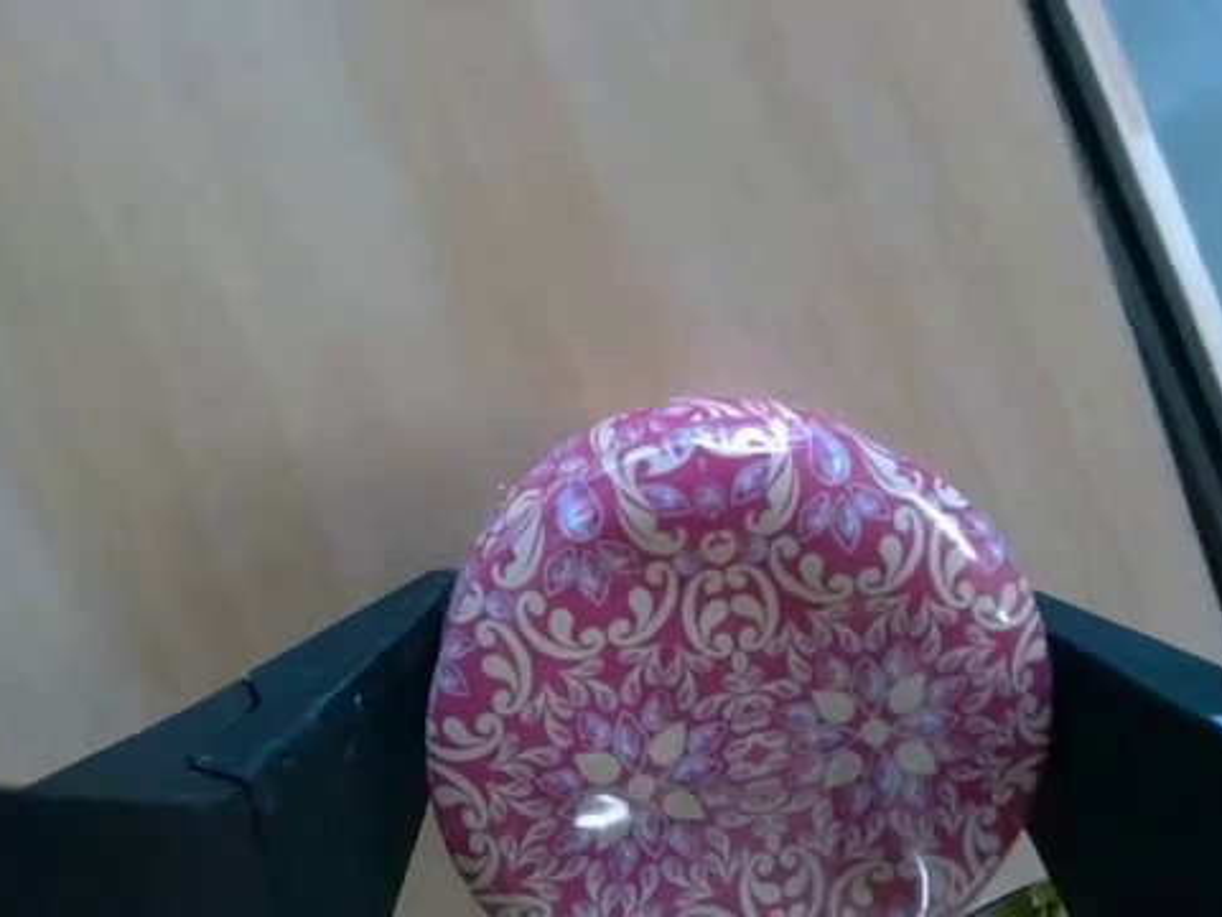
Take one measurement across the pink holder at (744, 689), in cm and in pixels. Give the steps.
Actual size ~ 5.6 cm
Edges: (441, 657), (1047, 657)
Size in the image = 1047 - 441 = 606 px
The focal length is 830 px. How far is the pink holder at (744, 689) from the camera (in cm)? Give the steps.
Distance = focal length * actual size / size in the image = 830 * 5.6 / 606 = 7.7 cm
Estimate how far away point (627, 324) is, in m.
0.103
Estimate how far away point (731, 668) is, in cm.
7.4
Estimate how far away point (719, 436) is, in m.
0.071
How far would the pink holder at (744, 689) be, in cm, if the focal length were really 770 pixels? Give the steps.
Distance = focal length * actual size / size in the image = 770 * 5.6 / 606 = 7.1 cm
